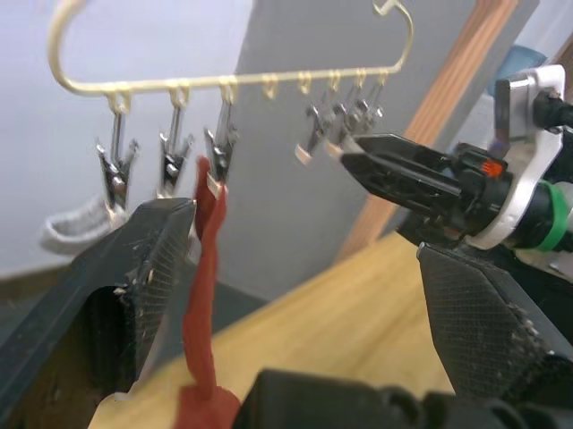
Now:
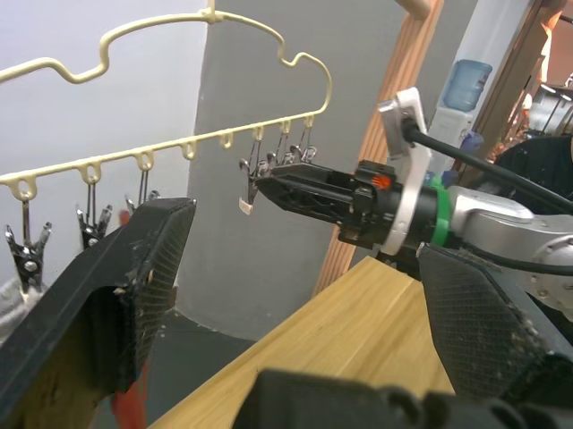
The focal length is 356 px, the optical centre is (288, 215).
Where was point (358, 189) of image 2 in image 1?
moved
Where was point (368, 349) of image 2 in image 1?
[389, 320]
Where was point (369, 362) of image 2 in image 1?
[389, 332]
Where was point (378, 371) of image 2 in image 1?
[397, 341]
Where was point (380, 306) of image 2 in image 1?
[404, 281]
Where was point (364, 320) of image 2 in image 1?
[387, 292]
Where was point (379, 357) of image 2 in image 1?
[399, 328]
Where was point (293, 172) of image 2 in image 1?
moved
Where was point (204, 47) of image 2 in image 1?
out of view
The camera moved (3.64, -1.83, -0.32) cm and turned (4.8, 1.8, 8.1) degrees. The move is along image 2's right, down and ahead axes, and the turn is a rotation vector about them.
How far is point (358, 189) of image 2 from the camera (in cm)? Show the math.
Same point in image 1: it moved, so can't triangulate
Depth ≈ 24.1 cm
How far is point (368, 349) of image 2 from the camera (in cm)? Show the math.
Same point in image 1: (389, 320)
Lens distortion: small
Corrected for the turn = (389, 320) rotated by (-4.8, -1.8, -8.1) degrees = (396, 337)
Shift in x = 396 - 368 = 28 px
Pixels from centre = 396 - 288 = 108 px
Depth = (focal length · move right - pixels from centre · move ahead) / shift = (356 · 3.64 - 108 · (-0.32)) / 28 = (1295.84 - (-34.56)) / 28 = 1330.4 / 28 = 47.5 cm
